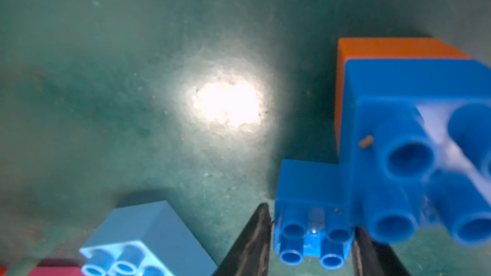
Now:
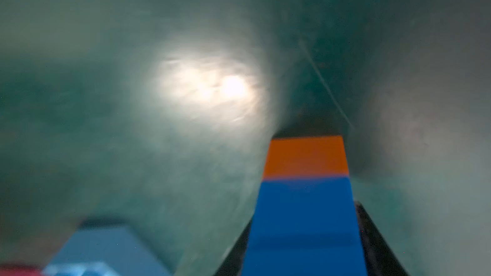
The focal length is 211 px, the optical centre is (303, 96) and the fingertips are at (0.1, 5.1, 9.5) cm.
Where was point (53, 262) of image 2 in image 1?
[88, 245]
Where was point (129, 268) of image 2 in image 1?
[169, 251]
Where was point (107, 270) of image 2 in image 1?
[146, 253]
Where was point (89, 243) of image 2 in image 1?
[125, 222]
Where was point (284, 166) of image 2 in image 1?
[373, 50]
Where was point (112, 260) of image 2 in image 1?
[151, 241]
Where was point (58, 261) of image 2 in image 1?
[92, 243]
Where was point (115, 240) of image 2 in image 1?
[152, 217]
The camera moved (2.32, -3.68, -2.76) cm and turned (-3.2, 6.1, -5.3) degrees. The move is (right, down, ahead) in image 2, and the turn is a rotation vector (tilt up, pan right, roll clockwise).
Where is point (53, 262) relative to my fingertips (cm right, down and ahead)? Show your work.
In image 1: (88, 245)
Lens distortion: small, but non-square pixels can throw off triangulation
Depth ~ 11.6 cm
Right of the camera ~ -13.8 cm
Down from the camera ~ 8.5 cm
From the fingertips = (right, down, depth) - fingertips = (-13.8, 8.5, 11.6) - (0.1, 5.1, 9.5) = (-13.9, 3.4, 2.1) cm
Would closing now pinch that exact spot? no
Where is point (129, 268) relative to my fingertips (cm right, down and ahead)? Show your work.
In image 1: (169, 251)
Lens distortion: small, but non-square pixels can throw off triangulation
Depth ~ 12.9 cm
Right of the camera ~ -10.7 cm
Down from the camera ~ 9.8 cm
From the fingertips = (right, down, depth) - fingertips = (-10.7, 9.8, 12.9) - (0.1, 5.1, 9.5) = (-10.8, 4.7, 3.4) cm
Would closing now pinch that exact spot? no
